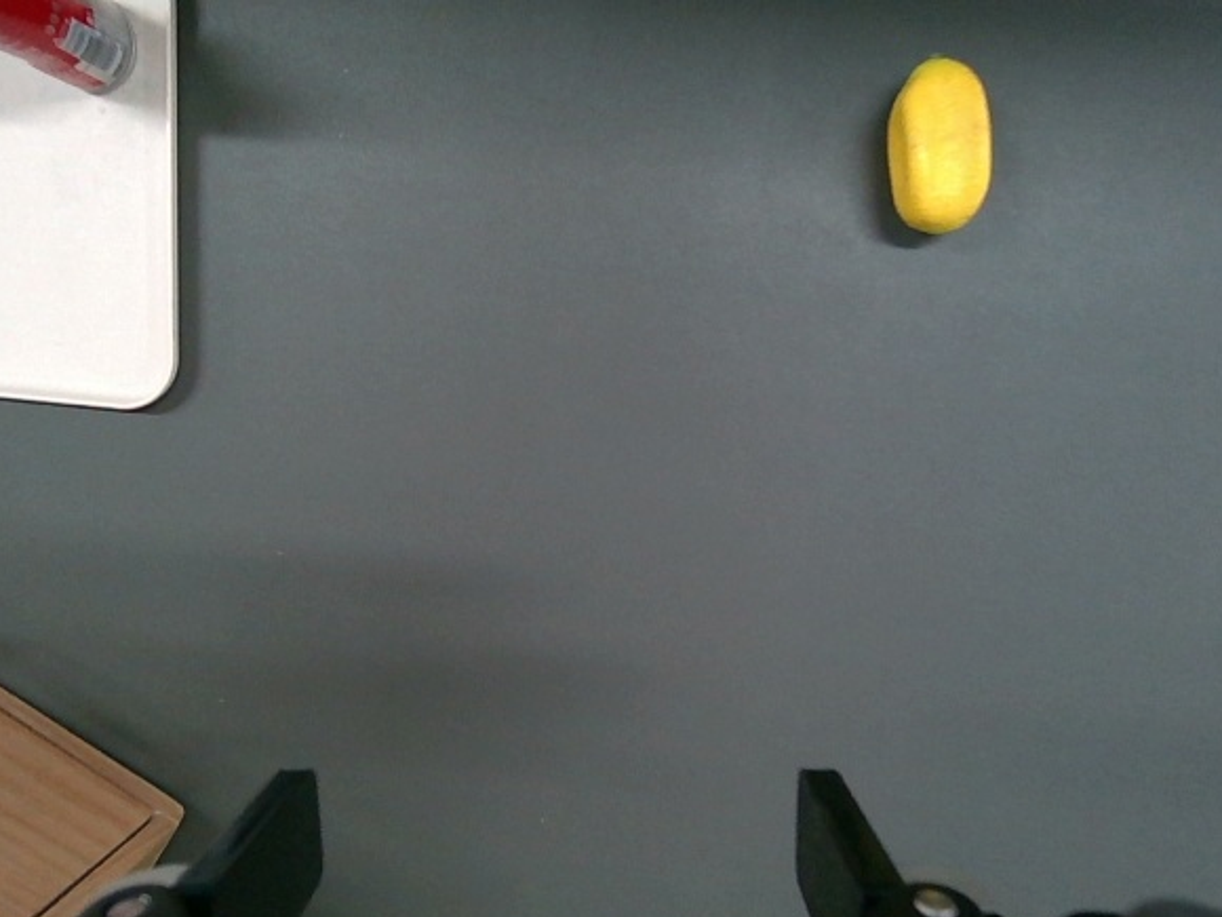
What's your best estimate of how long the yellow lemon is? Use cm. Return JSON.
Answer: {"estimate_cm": 8.5}
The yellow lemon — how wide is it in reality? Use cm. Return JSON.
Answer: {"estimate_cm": 5.0}
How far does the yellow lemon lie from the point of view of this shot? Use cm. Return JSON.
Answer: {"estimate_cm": 40.2}
